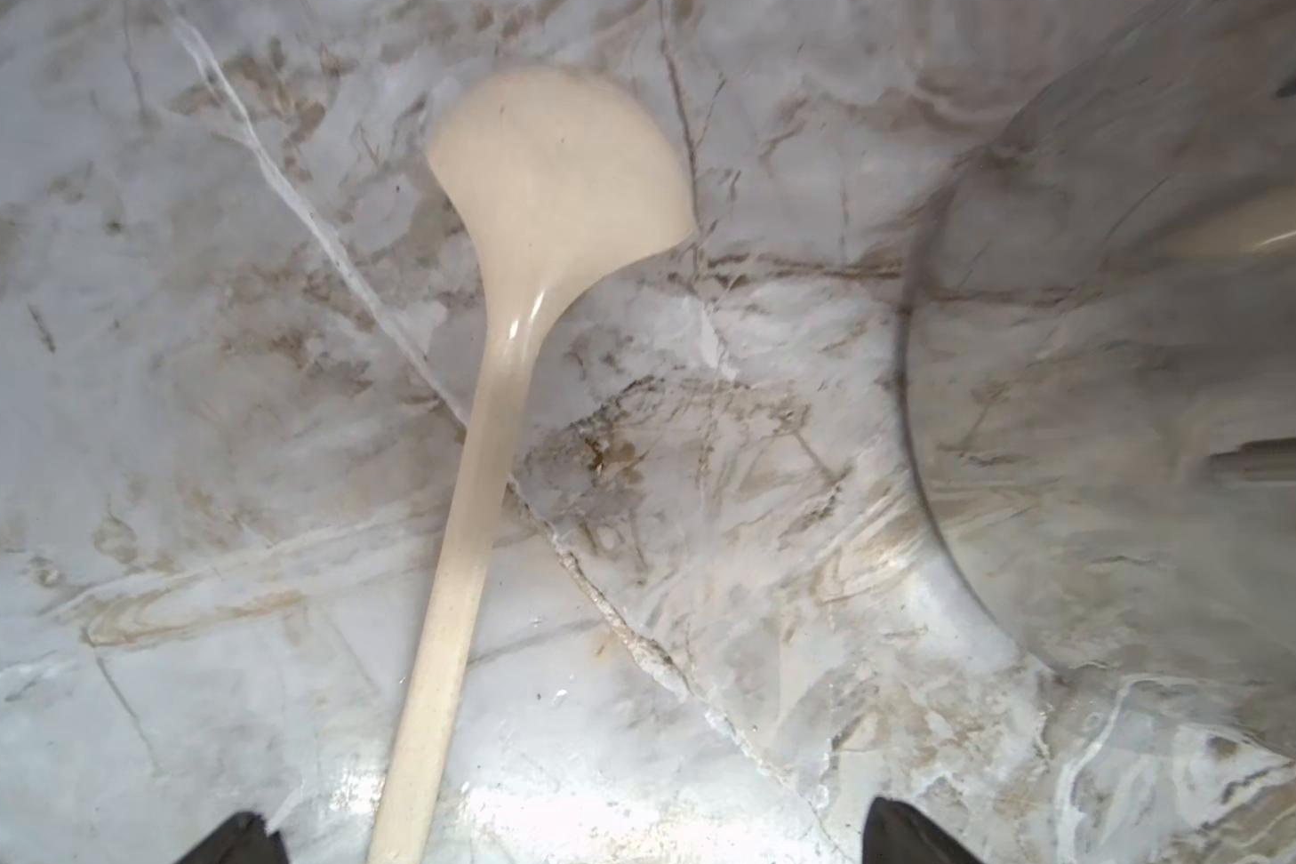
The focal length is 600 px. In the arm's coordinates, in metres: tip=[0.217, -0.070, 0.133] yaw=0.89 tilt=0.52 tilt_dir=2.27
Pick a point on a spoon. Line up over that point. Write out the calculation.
Spoon: pixel (471, 516)
Where the gripper would land: (539, 662)
Gap right in the image ~ -0.023 m
Gap up in the image ~ 0.051 m
Image right, in the arm's axes = (cos(yaw), sin(yaw)) = (cos(0.89), sin(0.89)) = (0.629, 0.777)
Image up, in the arm's axes = (-sin(yaw), cos(yaw)) = (-0.777, 0.629)
Move = gap right * image right + gap up * image up = -0.023 * (0.629, 0.777) + 0.051 * (-0.777, 0.629) = (-0.054, 0.014) m
Goal = tip + move = (0.217, -0.070) + (-0.054, 0.014) = (0.163, -0.056) m
Length of the move = sqrt((-0.054)**2 + 0.014**2) = 0.056 m
Lined up to begin with (within 0.02 m)? 0.056 >= 0.02, so no
